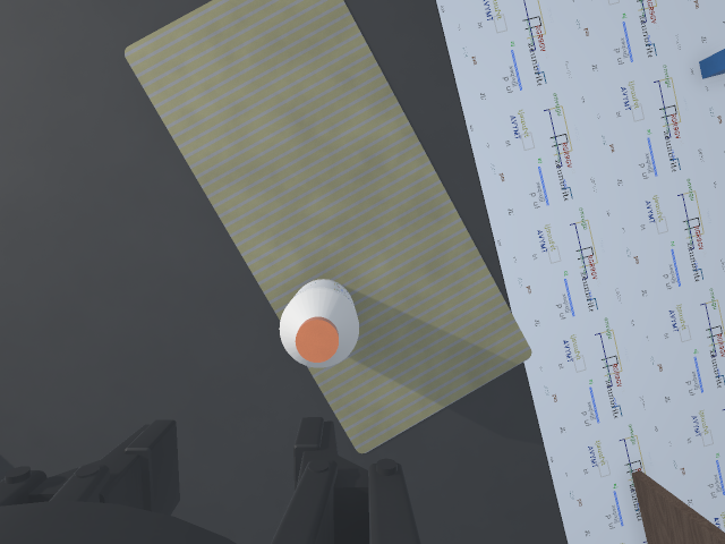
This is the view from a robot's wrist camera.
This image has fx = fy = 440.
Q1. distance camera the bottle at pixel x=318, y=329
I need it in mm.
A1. 305

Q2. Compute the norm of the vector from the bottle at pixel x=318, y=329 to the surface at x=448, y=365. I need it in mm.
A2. 212

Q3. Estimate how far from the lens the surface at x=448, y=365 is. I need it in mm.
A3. 470

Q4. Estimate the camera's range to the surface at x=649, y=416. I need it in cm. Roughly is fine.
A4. 143

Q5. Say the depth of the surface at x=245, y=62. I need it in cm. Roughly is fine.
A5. 44

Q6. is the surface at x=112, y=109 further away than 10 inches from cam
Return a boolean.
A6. true

